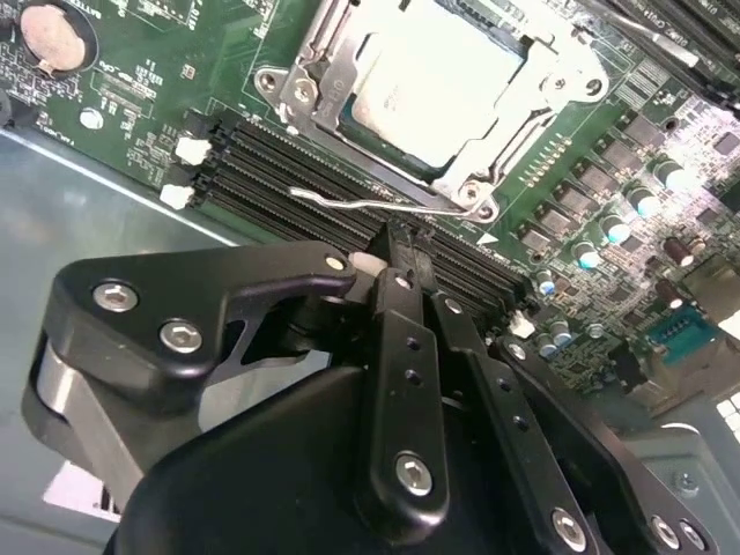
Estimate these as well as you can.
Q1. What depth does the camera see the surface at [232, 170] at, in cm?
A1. Somewhere near 17.3 cm.

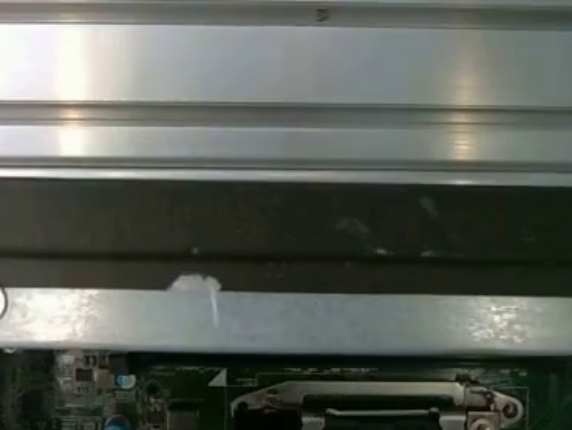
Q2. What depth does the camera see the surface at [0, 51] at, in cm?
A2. Somewhere near 22.9 cm.

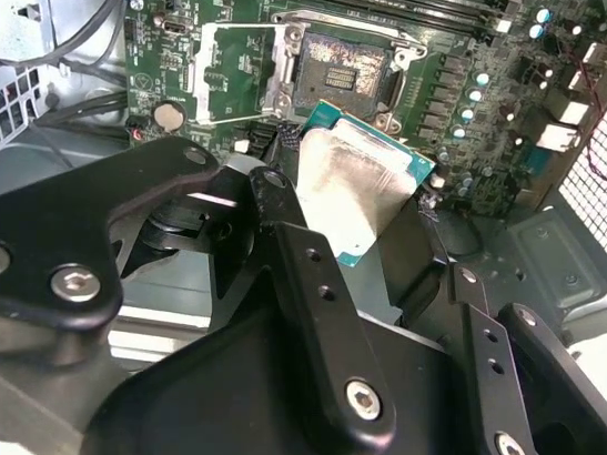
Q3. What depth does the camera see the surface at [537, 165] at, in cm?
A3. Somewhere near 32.0 cm.

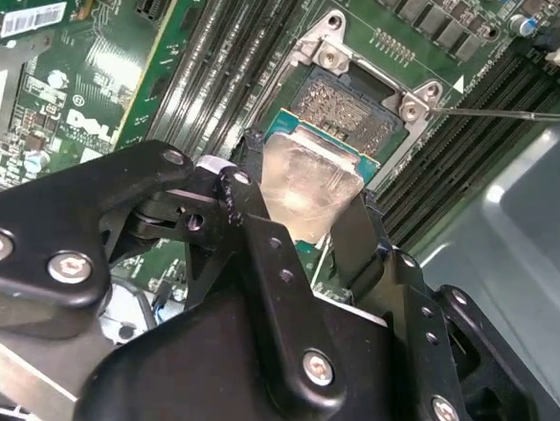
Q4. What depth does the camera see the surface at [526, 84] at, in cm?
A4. Somewhere near 17.2 cm.

